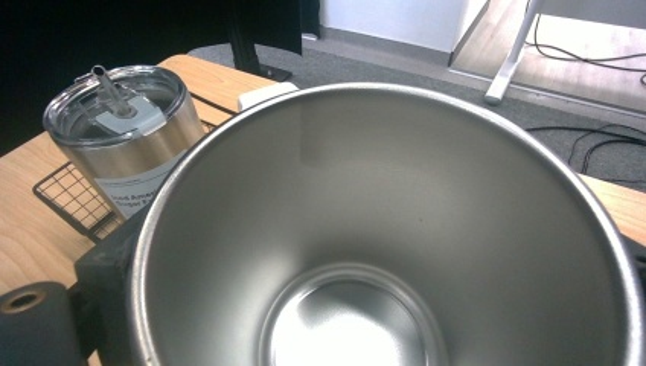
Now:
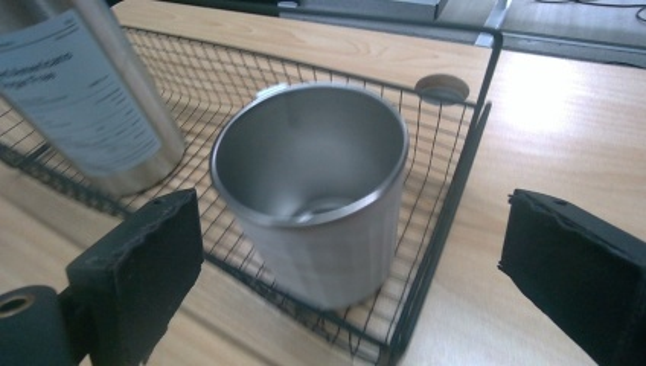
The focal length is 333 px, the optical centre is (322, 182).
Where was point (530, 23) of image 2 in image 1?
[540, 78]
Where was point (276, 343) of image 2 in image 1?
out of view
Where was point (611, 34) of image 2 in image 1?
[616, 96]
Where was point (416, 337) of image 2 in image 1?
out of view
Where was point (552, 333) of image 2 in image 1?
out of view
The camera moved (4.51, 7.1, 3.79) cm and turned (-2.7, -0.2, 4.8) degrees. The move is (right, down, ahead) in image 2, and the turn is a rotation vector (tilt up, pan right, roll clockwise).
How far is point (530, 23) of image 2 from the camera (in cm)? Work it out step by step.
Same point in image 1: (540, 78)
Lens distortion: small
Without the rotation = (540, 78) rotated by (2.7, 0.2, -4.8) degrees = (535, 42)
Disparity in y = 42 - 23 = 19 px
Pixels from centre = 42 - 182 = -140 px
Depth = (focal length * move down - pixels from centre * move ahead) / disparity = (333 * 7.1 - (-140) * 3.79) / 19 = (2364.3 - (-530.6)) / 19 = 2894.9 / 19 = 152.4 cm
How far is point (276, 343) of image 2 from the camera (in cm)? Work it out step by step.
Same point in image 1: out of view, so can't triangulate
Depth by eye ~ 19.3 cm
